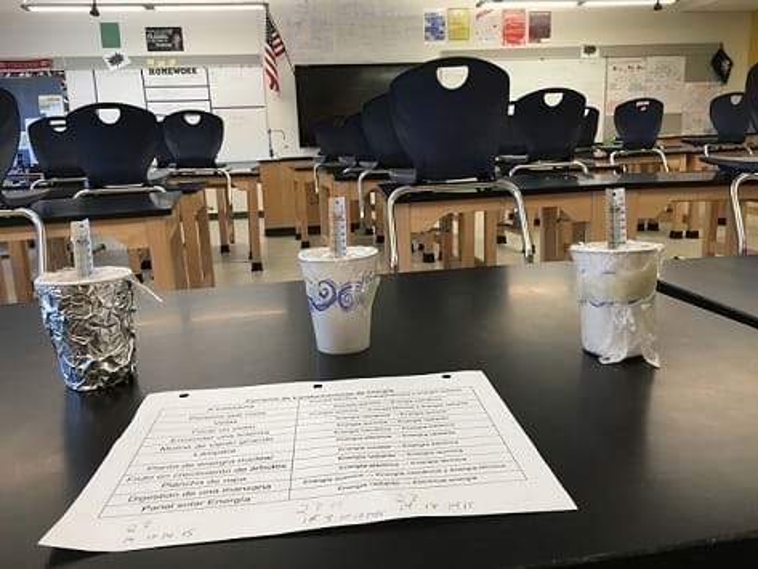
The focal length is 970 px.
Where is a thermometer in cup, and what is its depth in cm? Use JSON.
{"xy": [616, 217], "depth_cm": 75.3}
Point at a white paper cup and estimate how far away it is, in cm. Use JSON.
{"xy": [617, 298], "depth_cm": 73.3}
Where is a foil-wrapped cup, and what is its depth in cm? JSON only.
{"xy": [90, 326], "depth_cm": 71.6}
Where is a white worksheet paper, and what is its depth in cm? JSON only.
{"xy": [310, 464], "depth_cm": 60.4}
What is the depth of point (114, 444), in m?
0.634
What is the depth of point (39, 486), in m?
0.588
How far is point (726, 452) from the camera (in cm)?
59.7
